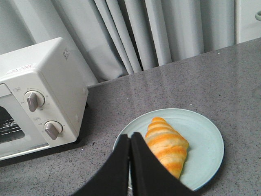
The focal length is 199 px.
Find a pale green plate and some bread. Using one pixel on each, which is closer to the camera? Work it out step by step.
Pale green plate: at (204, 139), depth ≈ 37.3 cm
Bread: at (167, 146), depth ≈ 33.3 cm
Compare the depths: 33.3 < 37.3
Answer: bread
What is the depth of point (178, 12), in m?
0.633
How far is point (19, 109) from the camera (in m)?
0.388
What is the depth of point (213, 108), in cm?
44.4
